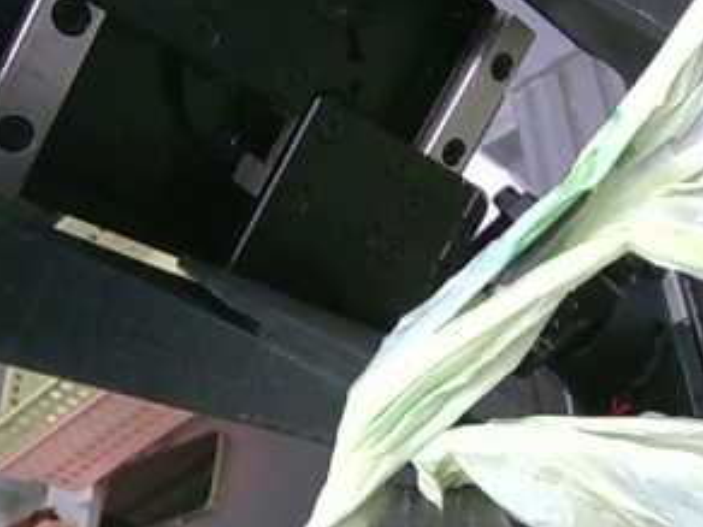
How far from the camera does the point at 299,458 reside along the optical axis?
0.717 meters

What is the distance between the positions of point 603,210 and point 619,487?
4.0 centimetres

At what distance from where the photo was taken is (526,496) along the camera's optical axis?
0.437 feet

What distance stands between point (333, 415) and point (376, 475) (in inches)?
0.64

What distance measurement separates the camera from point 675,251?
0.131 metres

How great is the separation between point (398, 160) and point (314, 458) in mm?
552

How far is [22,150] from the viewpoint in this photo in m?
0.155

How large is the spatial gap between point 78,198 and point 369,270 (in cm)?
5.3

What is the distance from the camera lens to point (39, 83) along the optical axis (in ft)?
0.503

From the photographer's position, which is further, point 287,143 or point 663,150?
point 287,143

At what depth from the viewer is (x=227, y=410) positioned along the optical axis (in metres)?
0.151

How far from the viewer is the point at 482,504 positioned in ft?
0.416

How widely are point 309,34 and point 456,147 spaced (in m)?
0.040

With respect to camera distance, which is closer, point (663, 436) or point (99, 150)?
point (663, 436)

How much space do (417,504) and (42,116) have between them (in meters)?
0.082

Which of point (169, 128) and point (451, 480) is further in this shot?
point (169, 128)

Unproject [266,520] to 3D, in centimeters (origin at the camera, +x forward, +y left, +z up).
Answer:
(70.7, 6.3, -19.3)

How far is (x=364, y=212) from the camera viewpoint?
17.9 centimetres

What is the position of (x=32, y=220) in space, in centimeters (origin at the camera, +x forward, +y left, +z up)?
(14.5, 4.5, 0.6)

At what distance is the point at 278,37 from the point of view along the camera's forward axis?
0.161 meters

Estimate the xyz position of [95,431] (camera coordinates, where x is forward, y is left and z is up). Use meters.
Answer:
(0.845, 0.220, -0.148)
